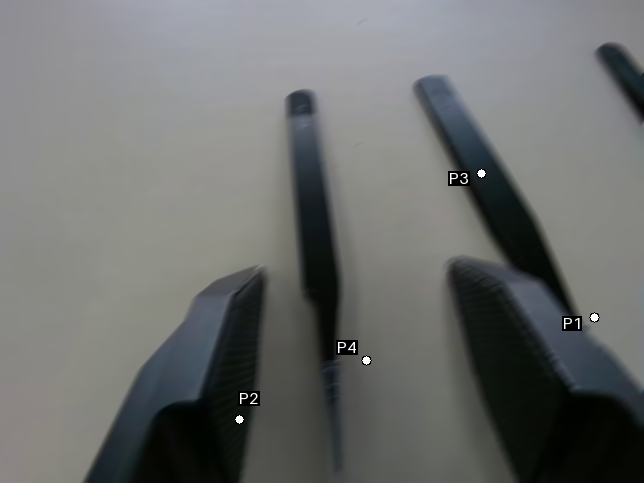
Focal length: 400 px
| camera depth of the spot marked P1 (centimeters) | 9.4 |
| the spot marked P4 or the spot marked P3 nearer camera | spot marked P4 |
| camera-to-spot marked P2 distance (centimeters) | 7.4 |
